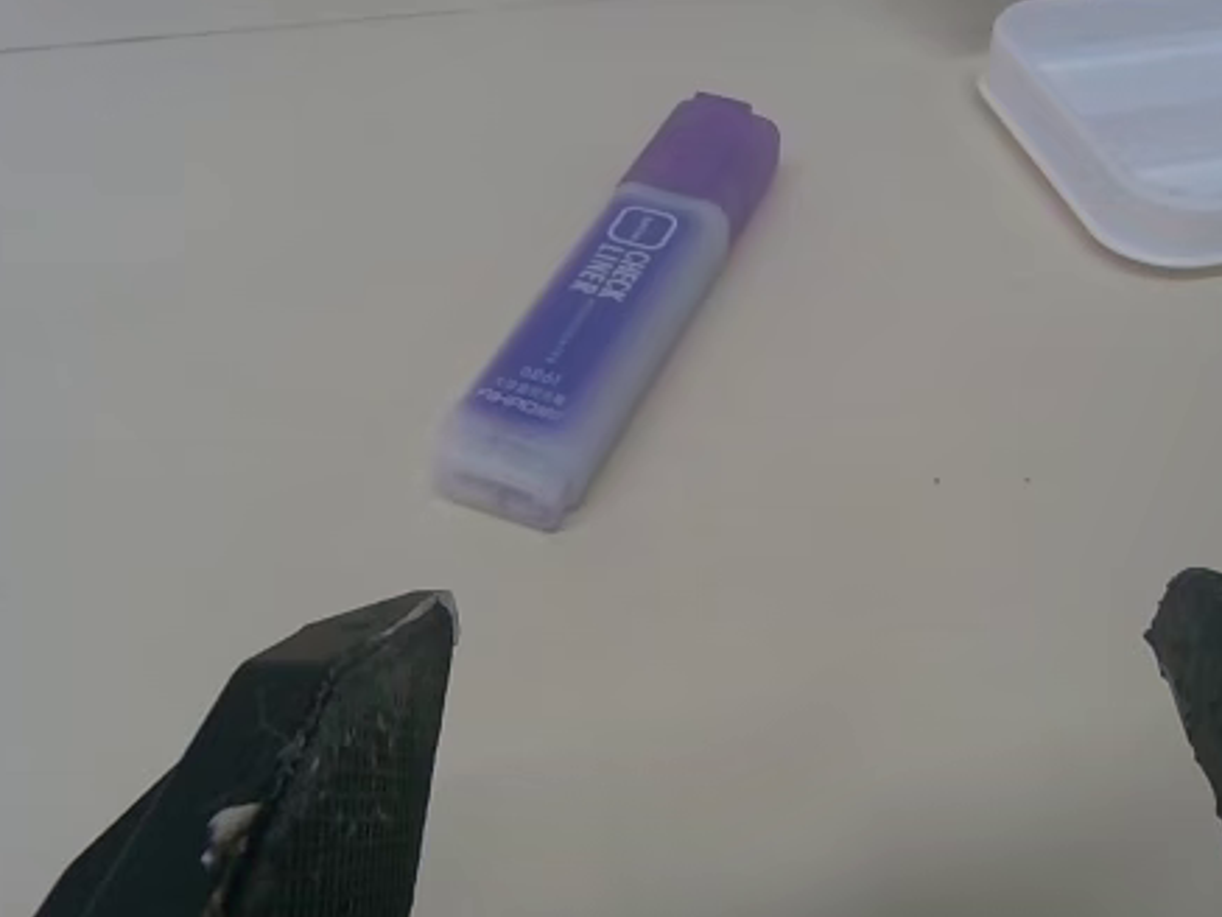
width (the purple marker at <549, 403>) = 2.5 cm
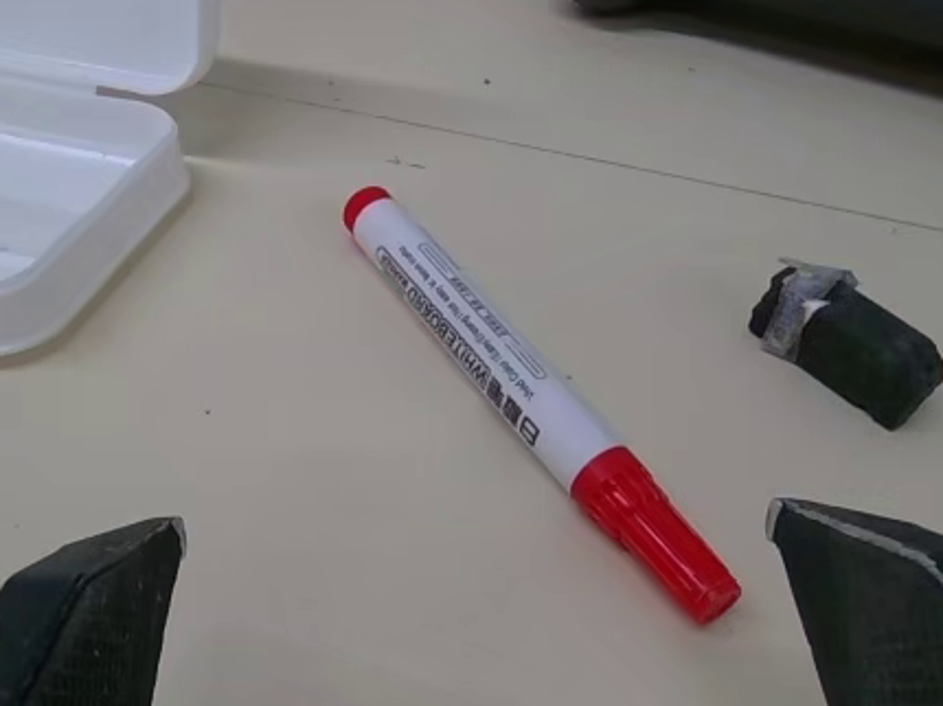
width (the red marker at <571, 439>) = 1.4 cm
